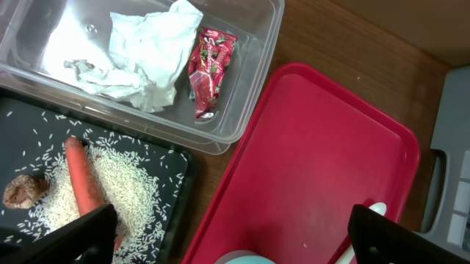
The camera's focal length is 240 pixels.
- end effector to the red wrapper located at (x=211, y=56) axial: 10.5 in
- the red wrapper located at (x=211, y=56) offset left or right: left: 1.3 in
